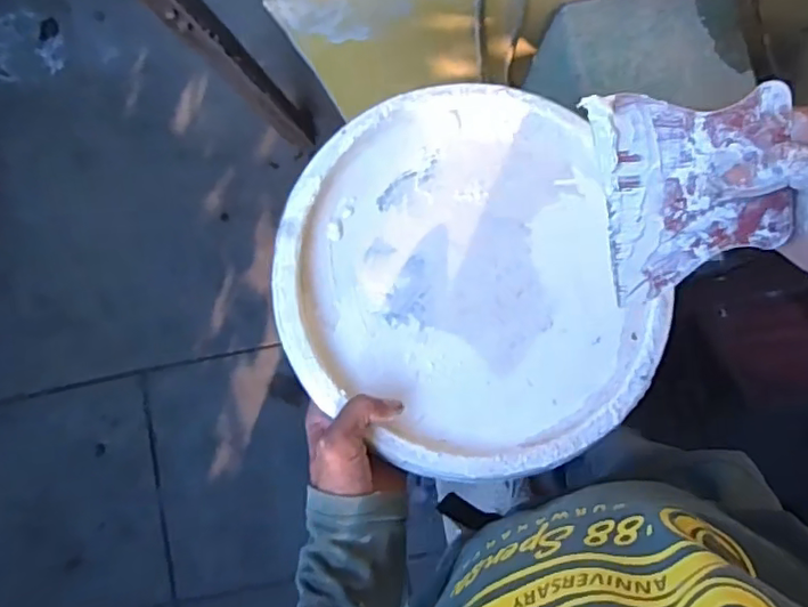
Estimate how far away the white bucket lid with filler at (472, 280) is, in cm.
49.8
